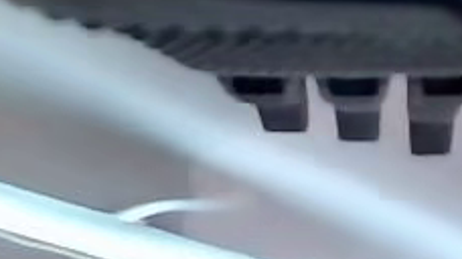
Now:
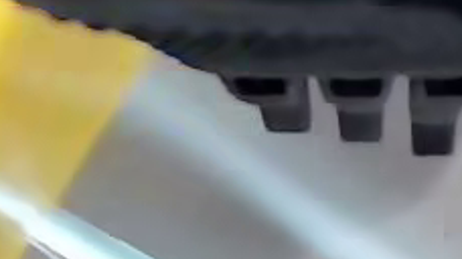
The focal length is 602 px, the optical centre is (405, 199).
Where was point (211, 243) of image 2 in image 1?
[87, 166]
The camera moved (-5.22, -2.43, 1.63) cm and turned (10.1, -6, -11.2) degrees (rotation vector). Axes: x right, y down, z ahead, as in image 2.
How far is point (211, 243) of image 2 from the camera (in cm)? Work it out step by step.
In image 1: (87, 166)
Lens distortion: small
Without the rotation = (87, 166) rotated by (-10.1, 6, 11.2) degrees = (166, 219)
Parallax in x = 166 - 211 = -45 px
Pixels from centre = 166 - 405 = -239 px
Depth = (focal length × move right - pixels from centre × move ahead) / parallax = (602 × (-5.22) - (-239) × 1.63) / (-45) = (-3142.44 - (-389.57)) / (-45) = -2752.87 / (-45) = 61.2 cm
